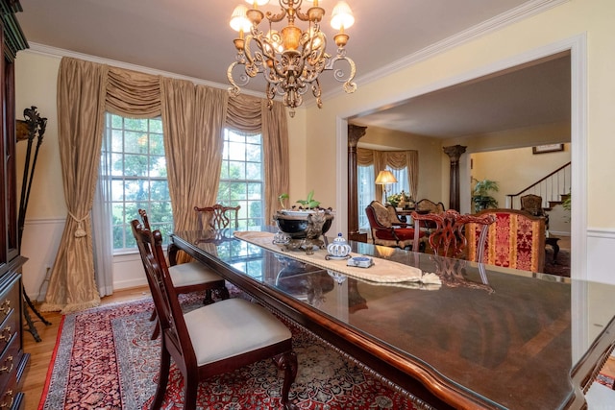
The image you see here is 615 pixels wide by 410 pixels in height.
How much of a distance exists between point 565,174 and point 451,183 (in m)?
3.65

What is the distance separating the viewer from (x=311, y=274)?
130 cm

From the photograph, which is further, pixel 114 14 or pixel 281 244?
pixel 114 14

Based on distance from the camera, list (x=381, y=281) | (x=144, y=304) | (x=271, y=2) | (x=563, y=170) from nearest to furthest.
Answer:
(x=381, y=281)
(x=271, y=2)
(x=144, y=304)
(x=563, y=170)

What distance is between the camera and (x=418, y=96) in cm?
311

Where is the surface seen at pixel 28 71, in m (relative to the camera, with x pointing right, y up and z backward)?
(-2.71, 1.30, -2.88)

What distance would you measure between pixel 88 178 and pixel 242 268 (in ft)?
8.52

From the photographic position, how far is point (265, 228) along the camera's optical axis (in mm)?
3137

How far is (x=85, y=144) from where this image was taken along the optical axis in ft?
9.91

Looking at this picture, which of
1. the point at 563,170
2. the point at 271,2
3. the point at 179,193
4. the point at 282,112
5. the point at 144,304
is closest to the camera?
the point at 271,2

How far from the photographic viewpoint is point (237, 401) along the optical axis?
152cm

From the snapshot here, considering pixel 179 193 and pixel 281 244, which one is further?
pixel 179 193

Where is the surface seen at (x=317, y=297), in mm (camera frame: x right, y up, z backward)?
(34, -315, -1013)

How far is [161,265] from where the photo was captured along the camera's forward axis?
1.06 metres

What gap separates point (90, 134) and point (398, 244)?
4594 millimetres

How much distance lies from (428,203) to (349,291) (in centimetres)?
575

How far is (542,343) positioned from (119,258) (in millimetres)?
3783

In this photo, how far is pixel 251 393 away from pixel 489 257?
1.85 metres

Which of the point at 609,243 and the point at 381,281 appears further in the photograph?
the point at 609,243

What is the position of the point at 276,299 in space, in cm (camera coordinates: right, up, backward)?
(-11, -34, -107)

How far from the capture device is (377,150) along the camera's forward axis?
6941mm

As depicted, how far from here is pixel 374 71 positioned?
11.4ft

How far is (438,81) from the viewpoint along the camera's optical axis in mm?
2908
